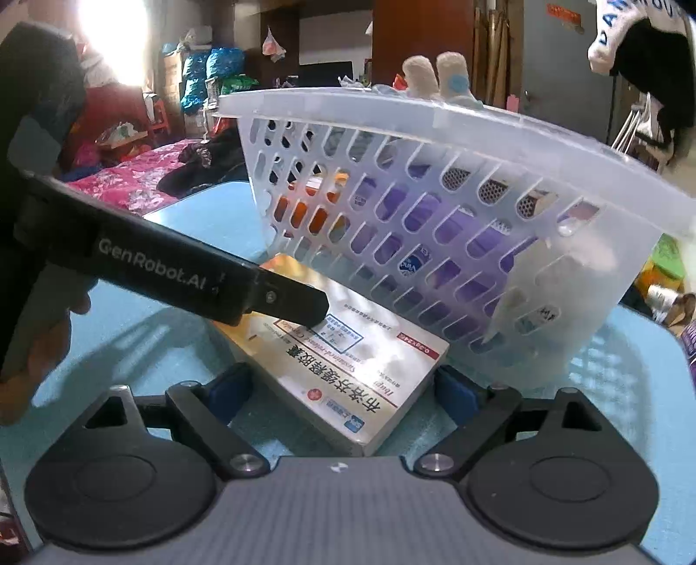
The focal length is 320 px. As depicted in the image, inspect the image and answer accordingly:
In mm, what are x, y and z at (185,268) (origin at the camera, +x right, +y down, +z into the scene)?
(-51, -7, 95)

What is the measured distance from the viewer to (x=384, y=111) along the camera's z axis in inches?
4.17

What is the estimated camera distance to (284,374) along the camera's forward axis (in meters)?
0.123

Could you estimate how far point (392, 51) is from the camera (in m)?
1.819

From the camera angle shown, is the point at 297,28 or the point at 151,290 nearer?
the point at 151,290

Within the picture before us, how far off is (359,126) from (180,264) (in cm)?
8.2

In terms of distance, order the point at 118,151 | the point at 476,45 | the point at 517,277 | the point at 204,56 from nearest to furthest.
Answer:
the point at 517,277
the point at 476,45
the point at 118,151
the point at 204,56

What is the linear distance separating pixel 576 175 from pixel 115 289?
290 millimetres

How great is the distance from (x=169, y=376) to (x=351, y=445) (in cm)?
10.9

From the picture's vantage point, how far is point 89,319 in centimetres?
18.4

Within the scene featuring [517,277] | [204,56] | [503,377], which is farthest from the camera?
[204,56]

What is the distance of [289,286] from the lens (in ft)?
0.434

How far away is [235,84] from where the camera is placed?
7.664 feet

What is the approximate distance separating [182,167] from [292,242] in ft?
3.859

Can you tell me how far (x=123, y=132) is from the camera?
196.7 centimetres

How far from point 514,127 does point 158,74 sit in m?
3.762

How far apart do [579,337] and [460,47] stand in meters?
2.292

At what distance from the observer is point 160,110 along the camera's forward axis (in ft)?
8.233

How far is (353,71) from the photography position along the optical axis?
7.644 feet

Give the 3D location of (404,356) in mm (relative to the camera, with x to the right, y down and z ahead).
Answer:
(24, 27, 129)

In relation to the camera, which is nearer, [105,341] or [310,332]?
[310,332]

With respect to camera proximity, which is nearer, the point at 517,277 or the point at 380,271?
the point at 517,277

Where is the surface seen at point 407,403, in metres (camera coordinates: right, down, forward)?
(0.024, 0.043, 0.117)
